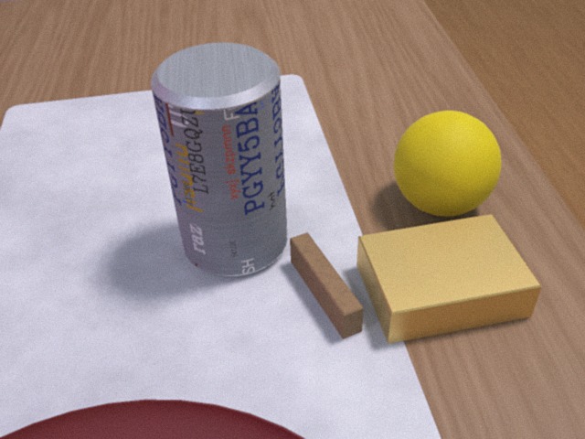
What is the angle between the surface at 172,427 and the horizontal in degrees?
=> 29°.
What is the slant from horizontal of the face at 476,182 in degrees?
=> 77°.
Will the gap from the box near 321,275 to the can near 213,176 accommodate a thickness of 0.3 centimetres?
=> Yes.
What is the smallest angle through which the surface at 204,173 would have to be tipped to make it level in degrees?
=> 90°.
